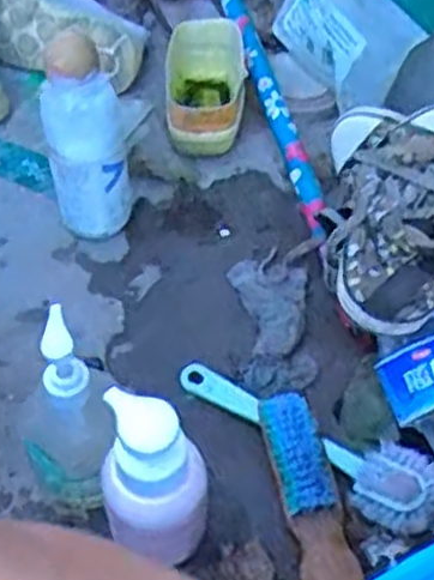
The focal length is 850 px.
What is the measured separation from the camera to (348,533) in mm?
583

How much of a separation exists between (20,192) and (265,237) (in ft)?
0.801

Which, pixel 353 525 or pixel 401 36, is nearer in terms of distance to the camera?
pixel 353 525

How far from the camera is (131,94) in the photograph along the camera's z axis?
92.6 cm

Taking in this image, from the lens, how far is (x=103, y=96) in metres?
0.697

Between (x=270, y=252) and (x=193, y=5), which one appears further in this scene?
(x=193, y=5)

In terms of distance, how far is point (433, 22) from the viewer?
30.33 inches

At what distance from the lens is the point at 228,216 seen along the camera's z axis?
81.7 cm

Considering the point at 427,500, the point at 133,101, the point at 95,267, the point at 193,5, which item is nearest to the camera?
the point at 427,500

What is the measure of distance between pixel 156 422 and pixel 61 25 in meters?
0.600

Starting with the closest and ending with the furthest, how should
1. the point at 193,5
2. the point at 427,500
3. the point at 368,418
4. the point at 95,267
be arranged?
the point at 427,500 → the point at 368,418 → the point at 95,267 → the point at 193,5

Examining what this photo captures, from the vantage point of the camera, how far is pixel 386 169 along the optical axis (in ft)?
2.212

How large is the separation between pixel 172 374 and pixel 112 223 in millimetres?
160

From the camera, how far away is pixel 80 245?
30.64 inches

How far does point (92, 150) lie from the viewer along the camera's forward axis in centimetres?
71.1

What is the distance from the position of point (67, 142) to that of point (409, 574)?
1.505ft

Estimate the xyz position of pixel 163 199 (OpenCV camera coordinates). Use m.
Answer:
(-0.052, -0.087, 0.825)

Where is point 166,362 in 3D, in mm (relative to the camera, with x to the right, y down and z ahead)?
(-42, 60, 695)

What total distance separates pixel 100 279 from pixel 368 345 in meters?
0.246

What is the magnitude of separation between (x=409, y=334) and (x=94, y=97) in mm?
312

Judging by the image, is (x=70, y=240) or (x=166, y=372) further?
(x=70, y=240)

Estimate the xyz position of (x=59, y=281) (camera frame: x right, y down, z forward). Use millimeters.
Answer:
(-144, -8, 767)

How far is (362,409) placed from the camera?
661 millimetres
